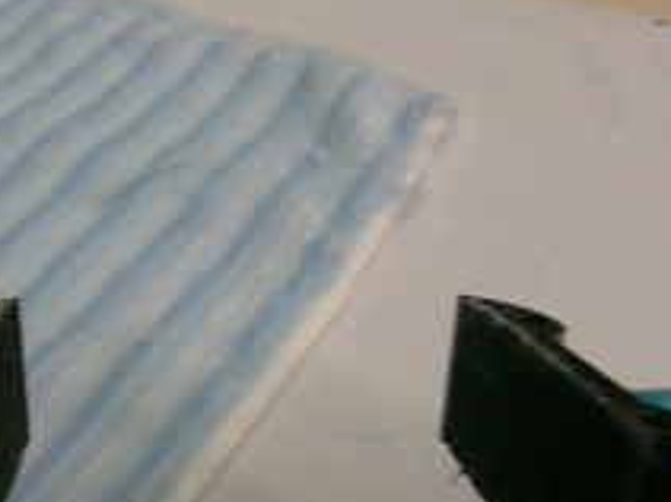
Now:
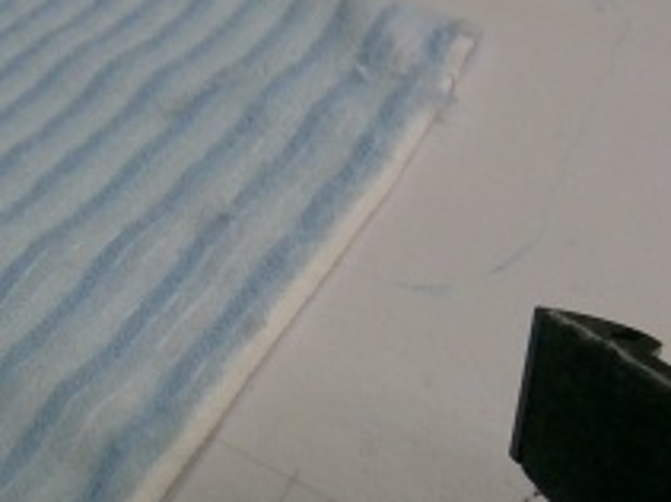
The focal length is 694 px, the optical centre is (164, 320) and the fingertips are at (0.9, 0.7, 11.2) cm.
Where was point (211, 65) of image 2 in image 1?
[154, 139]
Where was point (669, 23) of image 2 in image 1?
[666, 102]
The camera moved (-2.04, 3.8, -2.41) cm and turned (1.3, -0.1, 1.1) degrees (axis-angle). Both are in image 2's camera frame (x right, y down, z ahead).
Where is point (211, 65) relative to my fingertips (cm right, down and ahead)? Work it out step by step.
Match in image 1: (154, 139)
Lens distortion: small
With the camera's turn undone = (154, 139) rotated by (-1.3, 0.1, -1.1) degrees = (152, 156)
Shift in y = 156 - 65 = 91 px
Pixels from centre = 156 - 320 = -164 px
Depth = (focal length · move down - pixels from centre · move ahead) / shift = (694 · 3.8 - (-164) · (-2.41)) / 91 = (2637.2 - 395.24) / 91 = 2241.96 / 91 = 24.6 cm
Right of the camera = (x - centre x) · depth / focal length = (211 - 164) · 24.6 / 694 = 1.7 cm
Down from the camera = (y - centre y) · depth / focal length = (65 - 320) · 24.6 / 694 = -9.0 cm
Offset = (right, down, depth) - fingertips = (1.7, -9.0, 24.6) - (0.9, 0.7, 11.2) = (0.8, -9.7, 13.4) cm
Between the fingers? no
